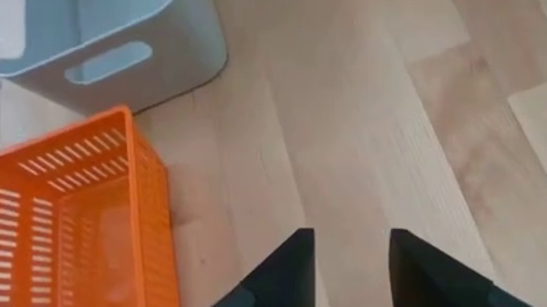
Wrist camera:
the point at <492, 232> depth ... 8.8 in
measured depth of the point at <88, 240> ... 12.1 in
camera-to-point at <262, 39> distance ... 13.1 in
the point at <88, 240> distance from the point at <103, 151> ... 2.5 in
